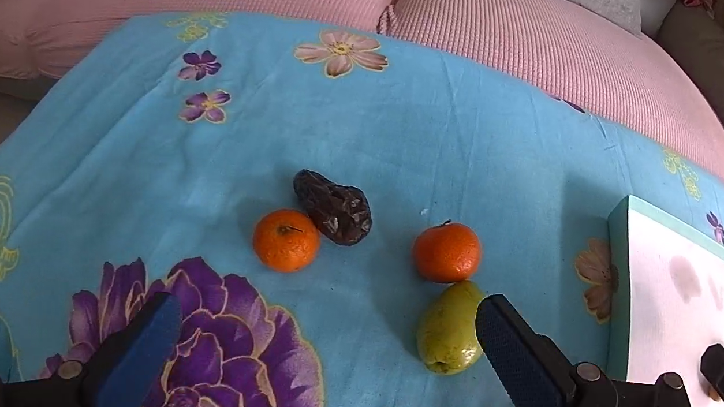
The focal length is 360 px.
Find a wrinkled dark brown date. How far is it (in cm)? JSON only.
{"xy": [332, 206], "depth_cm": 19.4}
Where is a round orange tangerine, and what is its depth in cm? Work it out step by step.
Position in the image: (287, 239)
Edge pixels: (259, 258), (313, 222)
Size in pixels = √((313 − 259)² + (258 − 222)²) = 65 px
True size ≈ 3.6 cm
Depth = focal length × true size ÷ size in pixels = 360 × 3.6 ÷ 65 = 19.9 cm
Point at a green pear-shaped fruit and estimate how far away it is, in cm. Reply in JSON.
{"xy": [447, 329], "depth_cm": 15.3}
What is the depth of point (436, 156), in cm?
25.7
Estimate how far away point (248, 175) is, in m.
0.24
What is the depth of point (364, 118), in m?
0.28
